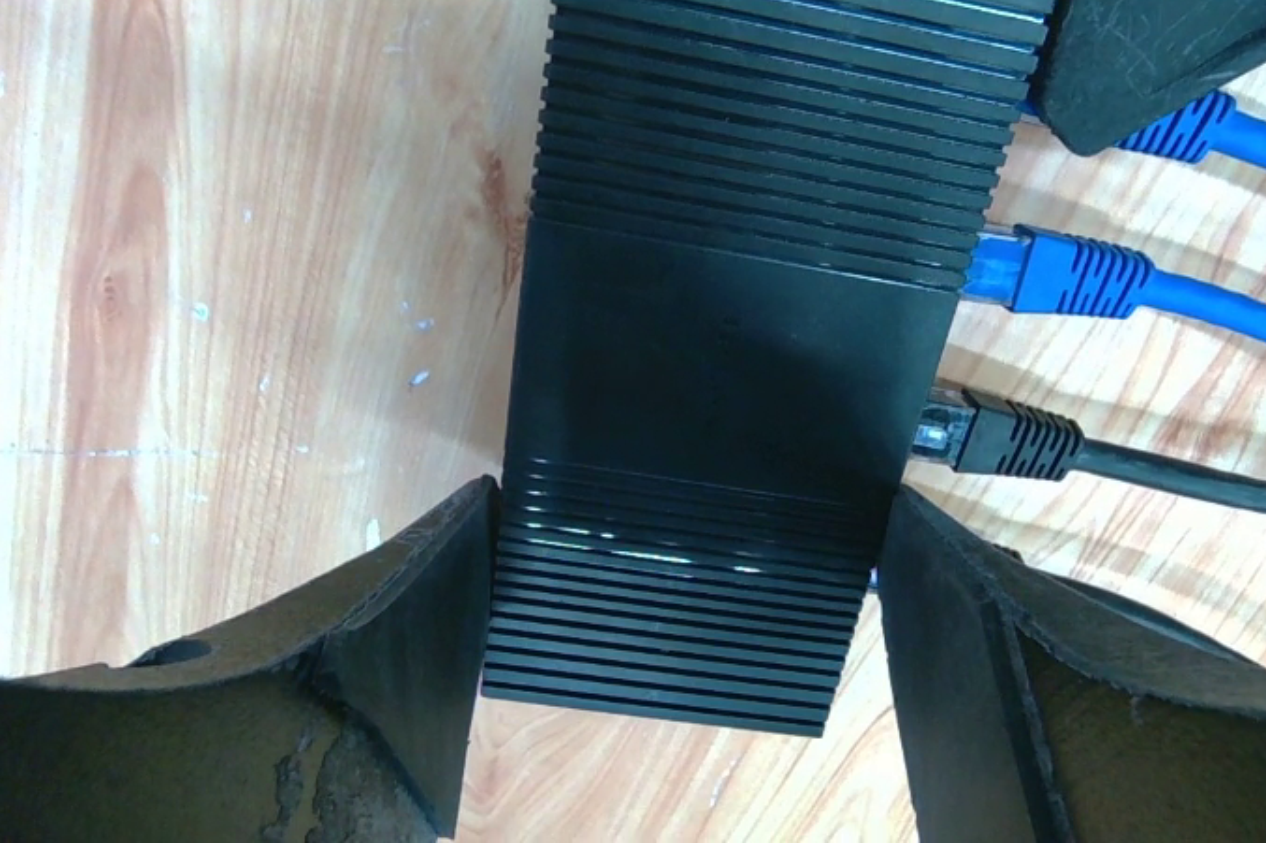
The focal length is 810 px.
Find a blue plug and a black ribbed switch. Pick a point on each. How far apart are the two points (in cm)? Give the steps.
Blue plug: at (1061, 273), depth ≈ 12.9 cm
Black ribbed switch: at (713, 357), depth ≈ 12.3 cm
Offset in the image plane ≈ 5.8 cm
Depth offset = 12.9 - 12.3 = 0.6 cm
Distance = √(offset in the image plane² + depth offset²) = √(5.8² + 0.6²) = 5.8 cm
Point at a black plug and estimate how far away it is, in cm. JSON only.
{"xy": [1005, 438], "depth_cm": 14.2}
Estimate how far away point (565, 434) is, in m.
0.128
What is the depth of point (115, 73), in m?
0.130
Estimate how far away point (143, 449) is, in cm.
15.6
